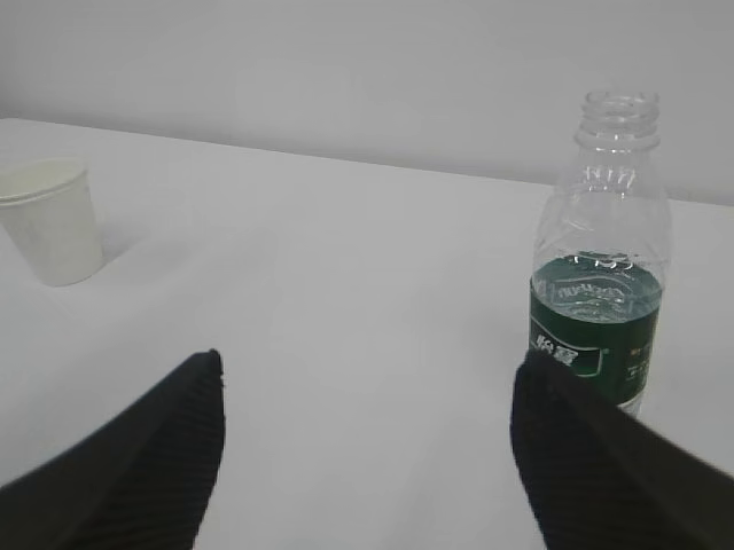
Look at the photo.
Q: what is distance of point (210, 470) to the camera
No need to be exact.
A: The camera is 11 cm from point (210, 470).
